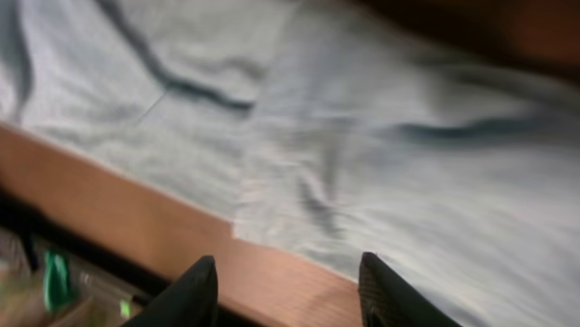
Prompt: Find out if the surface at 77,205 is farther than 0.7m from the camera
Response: no

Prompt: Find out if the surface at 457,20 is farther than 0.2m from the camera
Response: no

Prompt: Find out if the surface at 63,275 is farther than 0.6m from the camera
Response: no

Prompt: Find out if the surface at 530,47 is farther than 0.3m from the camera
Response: no

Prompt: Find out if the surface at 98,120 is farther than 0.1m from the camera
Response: yes

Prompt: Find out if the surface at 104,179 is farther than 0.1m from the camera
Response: yes

